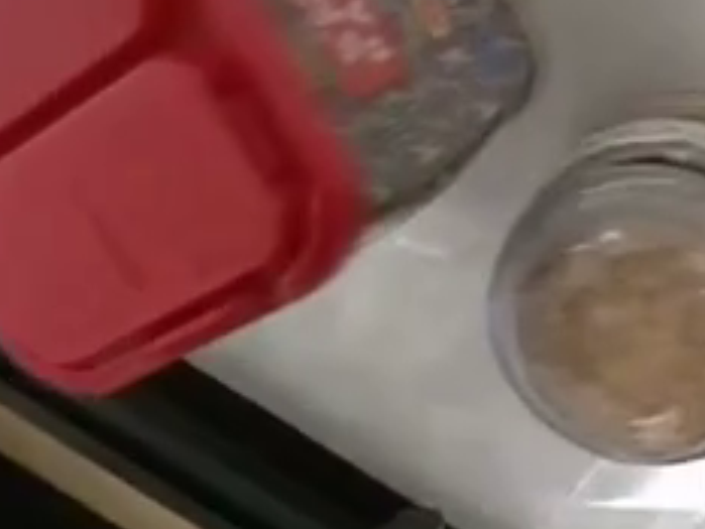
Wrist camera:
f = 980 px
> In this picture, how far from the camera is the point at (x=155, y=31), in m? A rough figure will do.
0.09 meters.
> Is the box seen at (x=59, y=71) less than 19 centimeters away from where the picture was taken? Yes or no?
Yes.
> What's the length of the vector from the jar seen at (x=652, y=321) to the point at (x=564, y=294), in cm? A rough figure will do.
1 centimeter.
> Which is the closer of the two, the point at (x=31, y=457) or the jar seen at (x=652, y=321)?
The jar seen at (x=652, y=321).
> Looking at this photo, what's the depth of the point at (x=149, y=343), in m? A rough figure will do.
0.11 meters.
